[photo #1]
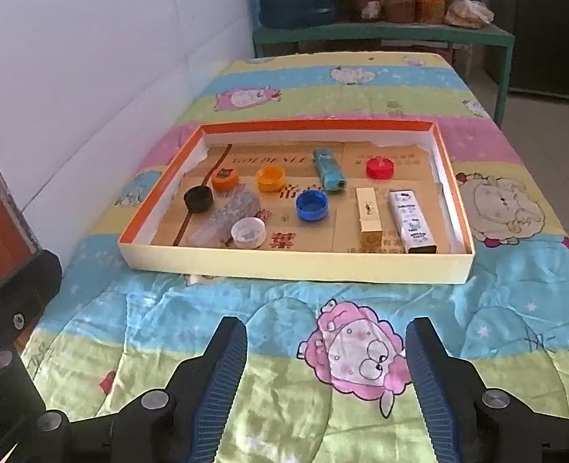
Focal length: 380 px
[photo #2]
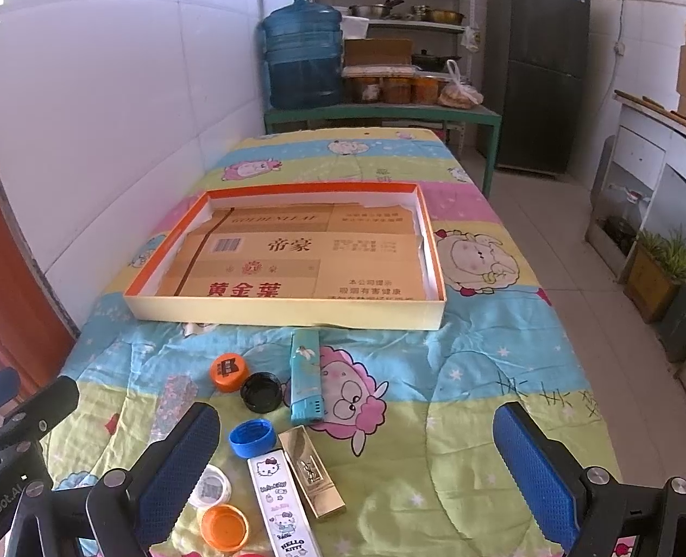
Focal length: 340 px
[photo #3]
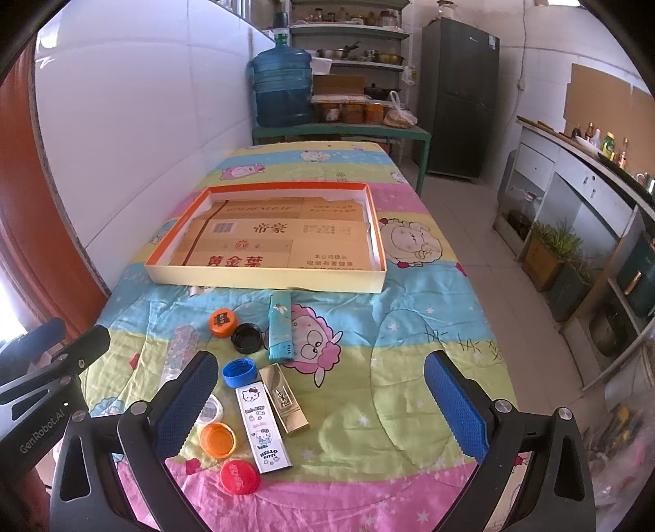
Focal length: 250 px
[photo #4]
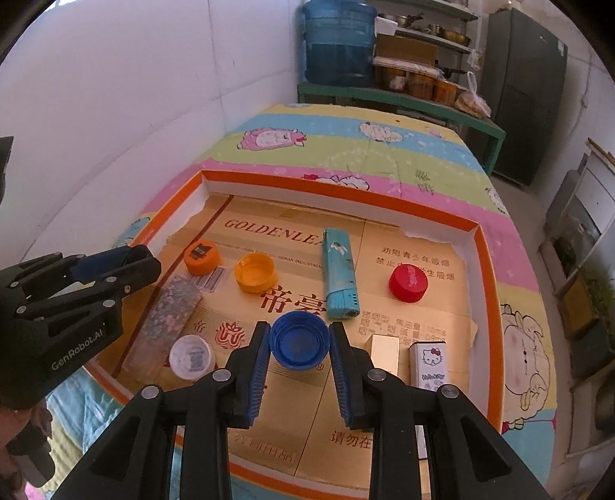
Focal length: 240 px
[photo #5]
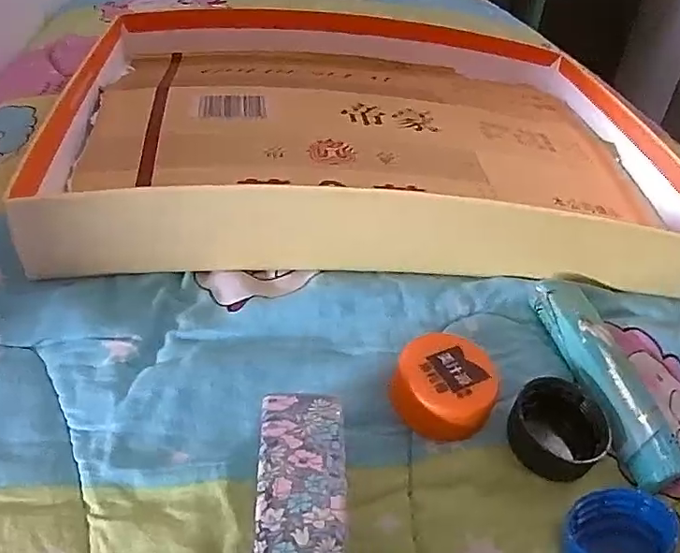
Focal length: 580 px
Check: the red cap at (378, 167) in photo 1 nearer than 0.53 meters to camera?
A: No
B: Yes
B
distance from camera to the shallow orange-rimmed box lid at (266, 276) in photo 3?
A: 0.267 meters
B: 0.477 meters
A
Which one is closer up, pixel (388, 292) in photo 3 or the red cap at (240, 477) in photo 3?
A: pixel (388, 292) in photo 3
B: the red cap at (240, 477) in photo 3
B
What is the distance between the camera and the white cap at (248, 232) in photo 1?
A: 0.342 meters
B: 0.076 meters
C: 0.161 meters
A
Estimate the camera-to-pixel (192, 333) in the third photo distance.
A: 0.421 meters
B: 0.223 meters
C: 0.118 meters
B
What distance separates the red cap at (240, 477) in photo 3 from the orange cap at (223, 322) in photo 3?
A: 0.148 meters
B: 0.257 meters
A
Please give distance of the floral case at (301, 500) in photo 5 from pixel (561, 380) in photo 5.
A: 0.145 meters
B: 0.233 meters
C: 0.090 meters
C
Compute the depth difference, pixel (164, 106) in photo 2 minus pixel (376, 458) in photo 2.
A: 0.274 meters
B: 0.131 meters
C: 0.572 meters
A
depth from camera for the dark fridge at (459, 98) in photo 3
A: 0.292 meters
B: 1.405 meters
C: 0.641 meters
B
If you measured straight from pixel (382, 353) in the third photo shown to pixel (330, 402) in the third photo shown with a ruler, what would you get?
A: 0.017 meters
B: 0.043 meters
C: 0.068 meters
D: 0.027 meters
C
